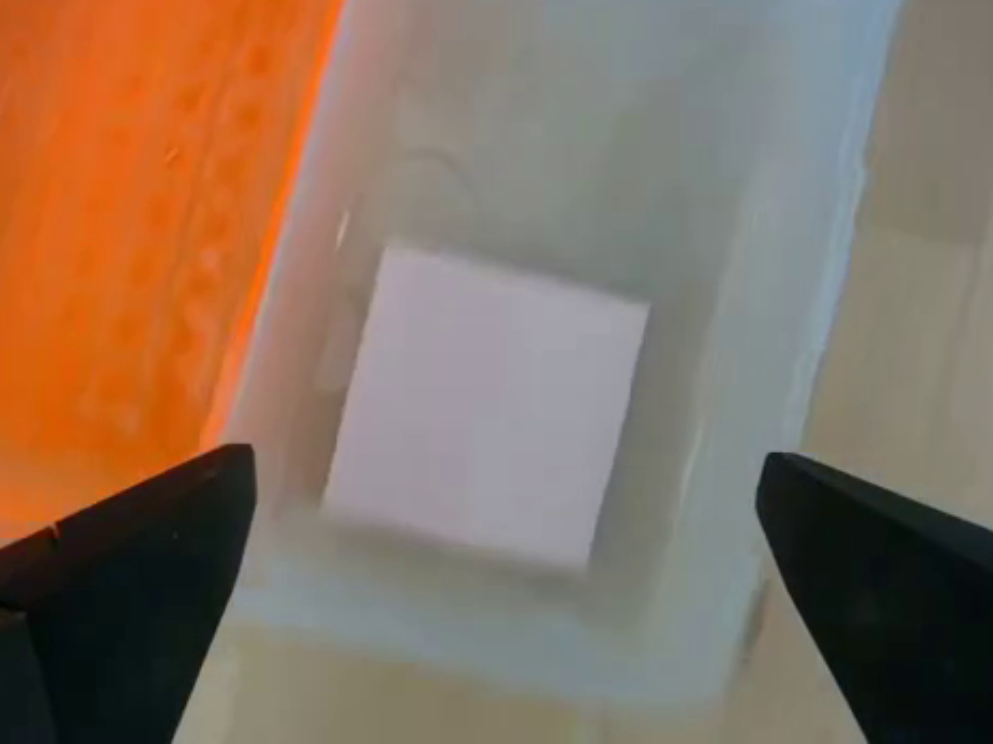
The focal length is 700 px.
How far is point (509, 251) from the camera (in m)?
0.20
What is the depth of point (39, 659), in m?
0.06
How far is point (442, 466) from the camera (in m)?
0.20
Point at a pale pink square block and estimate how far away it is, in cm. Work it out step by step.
Position in the image: (490, 402)
Edge pixels: (453, 541), (517, 272)
Span in pixels = sqrt((517 - 453)**2 + (541 - 272)**2) = 277 px
Physical span ~ 7.9 cm
Depth = focal length * physical span / span in pixels = 700 * 7.9 / 277 = 20.0 cm
